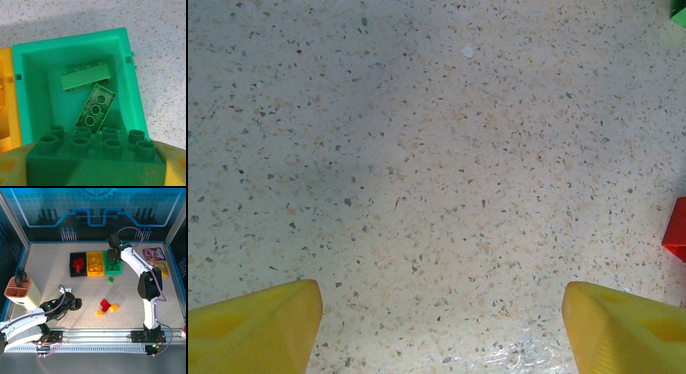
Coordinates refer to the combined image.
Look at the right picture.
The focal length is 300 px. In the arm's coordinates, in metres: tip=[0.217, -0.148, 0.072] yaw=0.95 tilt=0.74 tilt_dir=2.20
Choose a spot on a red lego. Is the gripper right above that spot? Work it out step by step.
Red lego: pixel (677, 229)
Spot straight below the gripper: (407, 281)
Offset right in the image: about 0.171 m
Offset up in the image: about 0.029 m
Image right, in the arm's axes = (cos(yaw), sin(yaw)) = (cos(0.95), sin(0.95)) = (0.582, 0.813)
Image up, in the arm's axes = (-sin(yaw), cos(yaw)) = (-0.813, 0.582)
Move = offset right * image right + offset up * image up = 0.171 * (0.582, 0.813) + 0.029 * (-0.813, 0.582) = (0.076, 0.156) m
Target = tip + move = (0.217, -0.148) + (0.076, 0.156) = (0.293, 0.008) m
Distance to move = sqrt(0.076^2 + 0.156^2) = 0.174 m
Lined up (within 0.02 m)? 0.174 >= 0.02, so no
